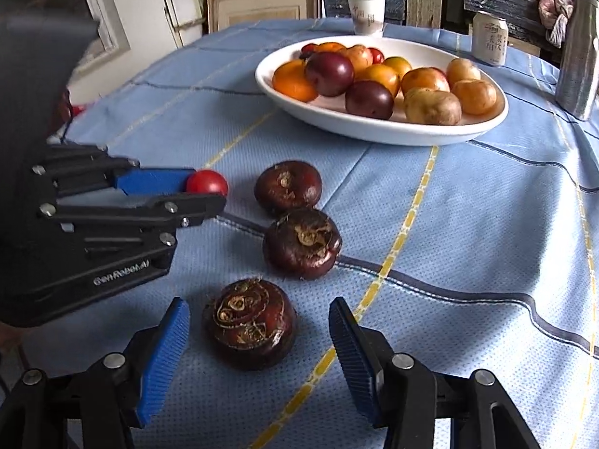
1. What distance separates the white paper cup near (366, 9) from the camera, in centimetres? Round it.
approximately 38 centimetres
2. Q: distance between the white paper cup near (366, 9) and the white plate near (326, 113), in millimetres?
approximately 386 millimetres
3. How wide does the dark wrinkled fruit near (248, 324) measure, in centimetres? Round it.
approximately 4 centimetres
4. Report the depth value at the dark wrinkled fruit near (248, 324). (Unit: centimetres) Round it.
approximately 11 centimetres
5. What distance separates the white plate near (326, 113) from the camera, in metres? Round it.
approximately 0.19 metres
